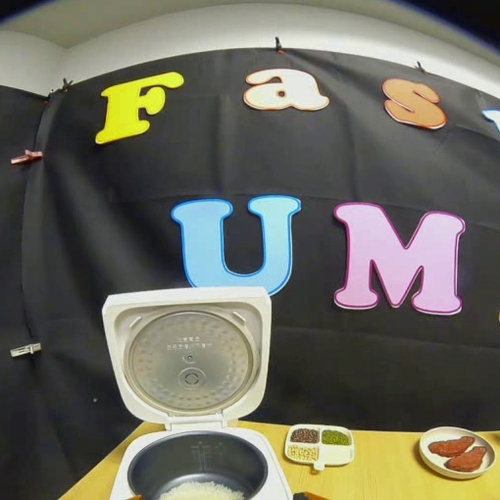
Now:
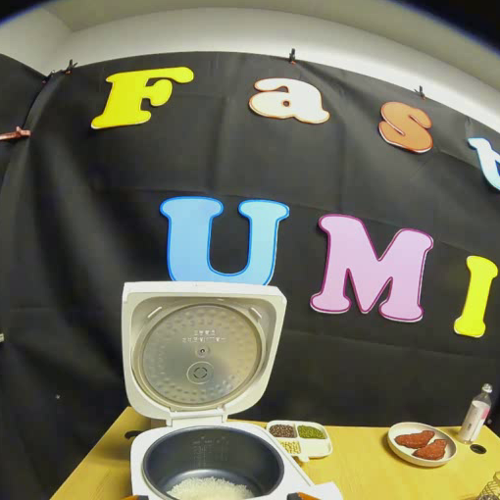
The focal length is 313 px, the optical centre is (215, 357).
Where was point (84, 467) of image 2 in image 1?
[100, 469]
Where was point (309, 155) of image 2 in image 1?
[314, 144]
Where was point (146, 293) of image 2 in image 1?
[123, 305]
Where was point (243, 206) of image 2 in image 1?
[252, 204]
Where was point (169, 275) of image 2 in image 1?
[186, 279]
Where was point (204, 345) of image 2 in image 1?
[190, 352]
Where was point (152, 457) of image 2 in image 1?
[140, 462]
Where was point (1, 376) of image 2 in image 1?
[40, 383]
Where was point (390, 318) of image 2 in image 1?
[425, 311]
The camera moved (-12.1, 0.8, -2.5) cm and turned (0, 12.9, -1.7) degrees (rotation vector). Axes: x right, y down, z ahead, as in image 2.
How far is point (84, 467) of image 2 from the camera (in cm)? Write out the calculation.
In image 1: (100, 469)
Lens distortion: too large to triangulate
Depth ~ 58.0 cm
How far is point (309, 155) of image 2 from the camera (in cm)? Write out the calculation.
In image 1: (314, 144)
Lens distortion: too large to triangulate
Depth ~ 65.3 cm
